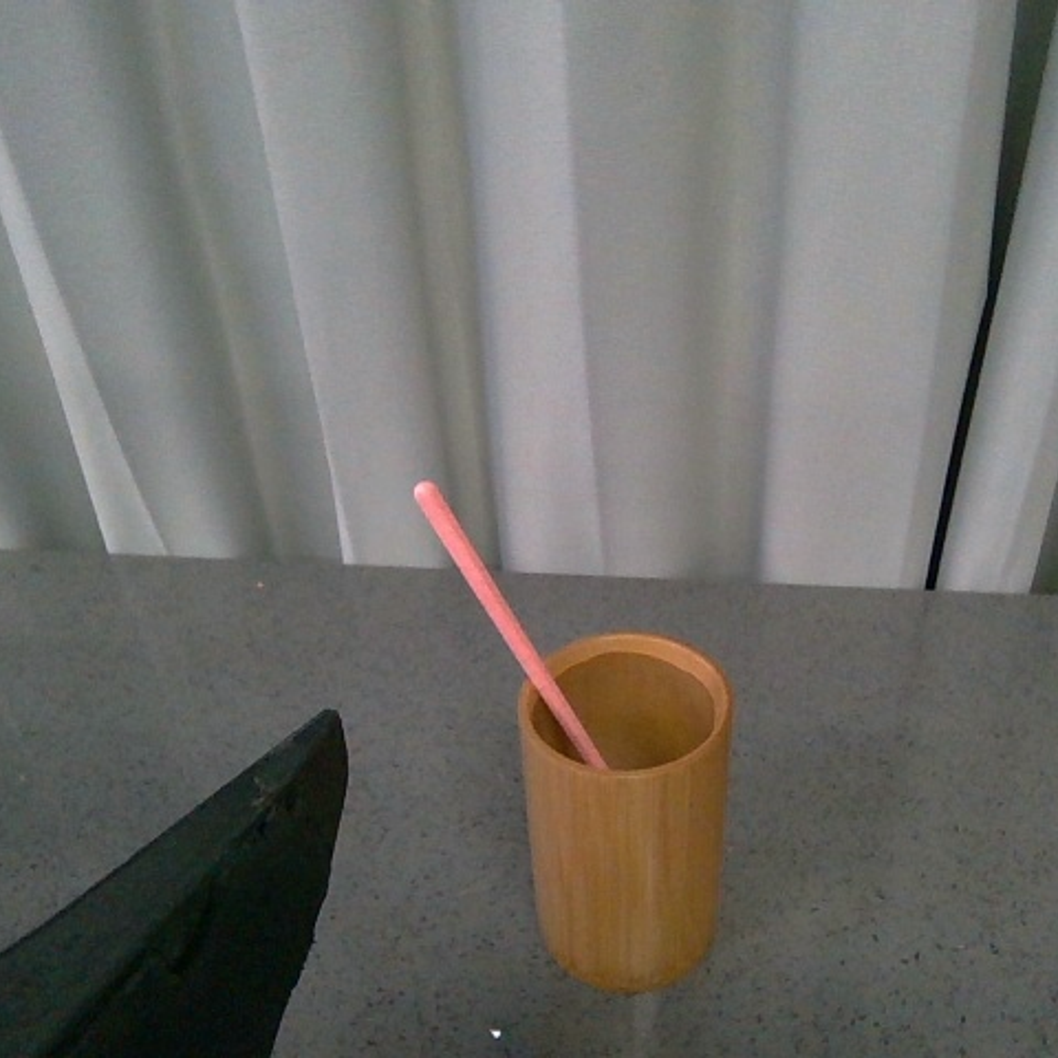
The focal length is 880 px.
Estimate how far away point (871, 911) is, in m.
0.395
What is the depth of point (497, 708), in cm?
51.5
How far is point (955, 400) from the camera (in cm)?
55.2
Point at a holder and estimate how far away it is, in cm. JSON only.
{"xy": [629, 814], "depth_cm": 30.3}
